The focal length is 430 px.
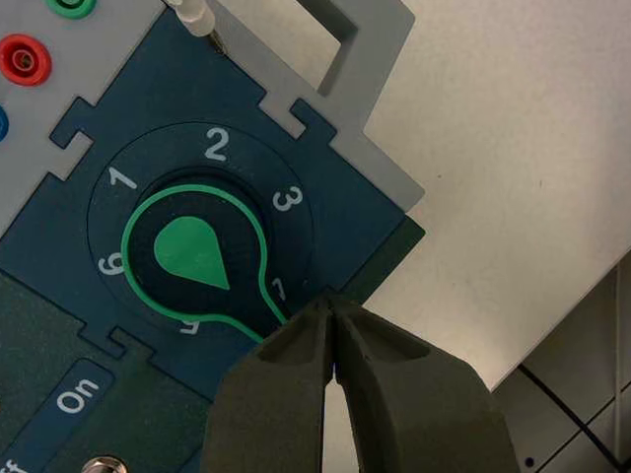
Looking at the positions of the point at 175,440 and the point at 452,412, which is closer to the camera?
the point at 452,412

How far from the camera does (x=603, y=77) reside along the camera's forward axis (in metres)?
0.24

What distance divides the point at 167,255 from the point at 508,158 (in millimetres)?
205

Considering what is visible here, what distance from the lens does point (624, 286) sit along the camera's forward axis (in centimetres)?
45.4

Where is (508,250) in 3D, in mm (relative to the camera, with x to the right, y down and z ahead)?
(118, 9, 265)

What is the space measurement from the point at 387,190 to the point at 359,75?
3.9cm

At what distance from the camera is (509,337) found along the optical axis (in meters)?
0.28

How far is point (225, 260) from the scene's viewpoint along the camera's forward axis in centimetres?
12.6

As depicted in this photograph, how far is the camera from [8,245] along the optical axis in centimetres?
13.5

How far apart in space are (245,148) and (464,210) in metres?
0.16

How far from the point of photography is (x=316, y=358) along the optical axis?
0.298 feet

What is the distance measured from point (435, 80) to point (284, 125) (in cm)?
12.6

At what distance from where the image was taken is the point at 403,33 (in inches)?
5.34

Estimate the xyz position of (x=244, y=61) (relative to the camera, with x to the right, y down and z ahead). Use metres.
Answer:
(-0.022, -0.054, 0.131)

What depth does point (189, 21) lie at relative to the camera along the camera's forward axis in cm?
10.5

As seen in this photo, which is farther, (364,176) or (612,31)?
(612,31)

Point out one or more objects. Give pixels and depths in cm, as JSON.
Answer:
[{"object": "knob", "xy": [192, 254], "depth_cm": 12.3}]

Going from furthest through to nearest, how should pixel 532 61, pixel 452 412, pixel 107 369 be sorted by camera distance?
pixel 532 61, pixel 107 369, pixel 452 412
